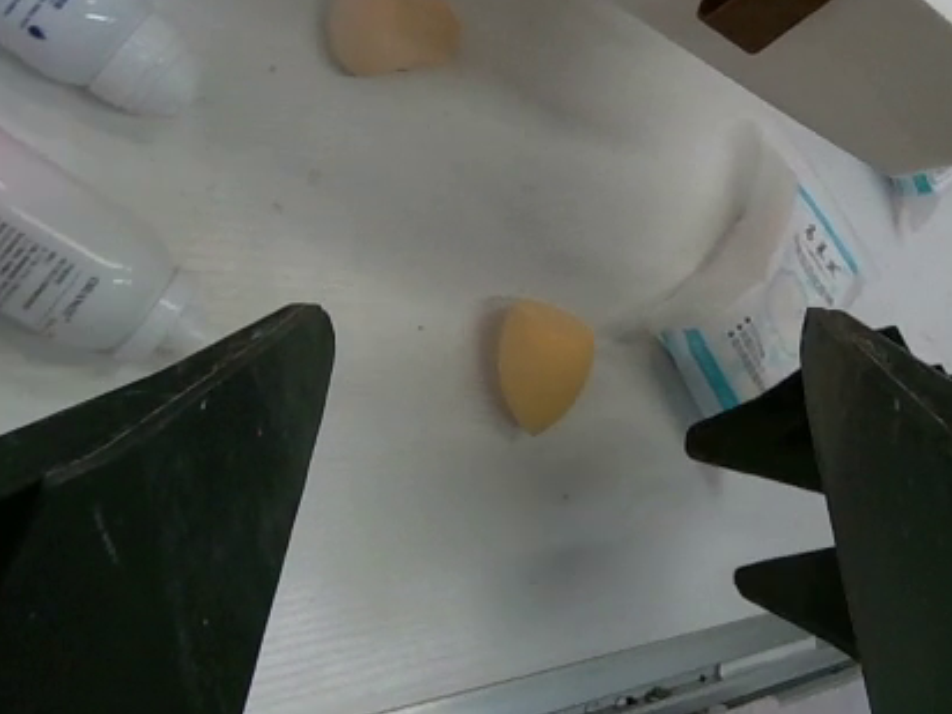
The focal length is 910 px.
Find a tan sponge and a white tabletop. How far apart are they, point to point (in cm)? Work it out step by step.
Tan sponge: at (539, 361), depth ≈ 37.0 cm
White tabletop: at (454, 192), depth ≈ 39.7 cm
Gap in the image plane ≈ 8.0 cm
Depth gap = 39.7 - 37.0 = 2.7 cm
Straight-line distance = √(gap in the image plane² + depth gap²) = √(8.0² + 2.7²) = 8.4 cm
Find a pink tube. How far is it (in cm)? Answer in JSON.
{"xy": [12, 227], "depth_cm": 25.6}
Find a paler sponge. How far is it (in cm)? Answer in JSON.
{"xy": [387, 28], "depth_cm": 35.4}
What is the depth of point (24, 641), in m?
0.073
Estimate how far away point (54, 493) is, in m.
0.076
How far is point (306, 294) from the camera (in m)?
0.349
